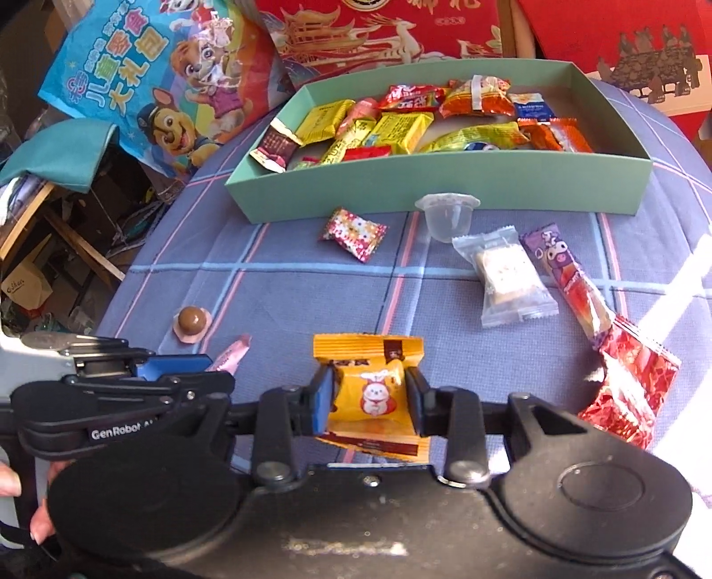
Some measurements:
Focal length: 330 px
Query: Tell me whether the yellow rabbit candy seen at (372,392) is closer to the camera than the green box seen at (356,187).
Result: yes
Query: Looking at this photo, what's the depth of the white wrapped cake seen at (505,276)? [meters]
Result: 0.197 m
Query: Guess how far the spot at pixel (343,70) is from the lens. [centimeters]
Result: 40.2 cm
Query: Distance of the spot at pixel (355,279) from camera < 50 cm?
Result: yes
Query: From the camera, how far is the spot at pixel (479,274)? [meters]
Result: 0.215 m
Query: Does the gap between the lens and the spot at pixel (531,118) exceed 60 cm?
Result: no
